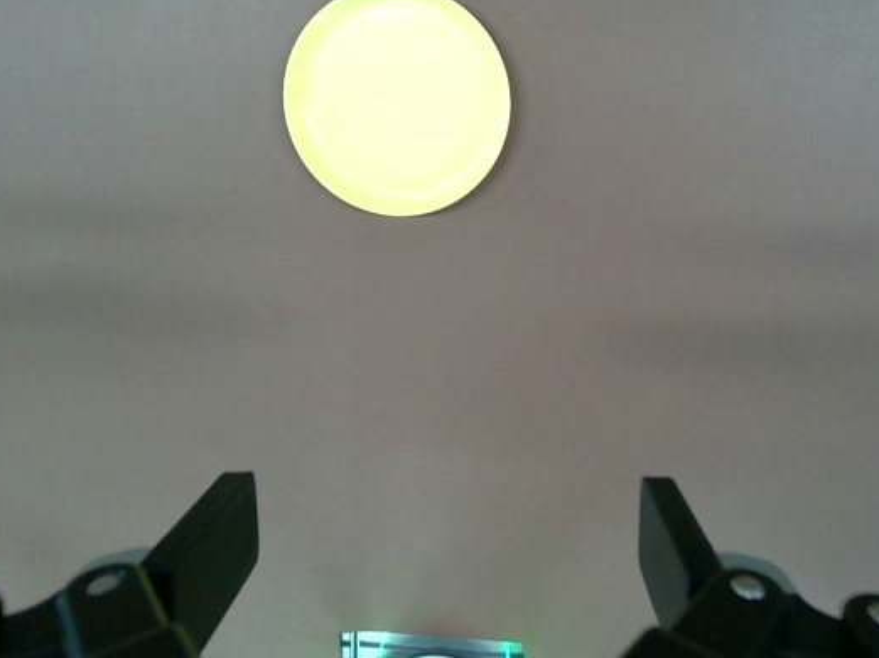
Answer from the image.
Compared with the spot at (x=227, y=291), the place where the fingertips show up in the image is lower.
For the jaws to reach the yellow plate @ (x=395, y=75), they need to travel 70 millimeters left, 164 millimeters up and 394 millimeters forward.
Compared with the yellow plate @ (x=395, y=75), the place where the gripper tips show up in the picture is lower.
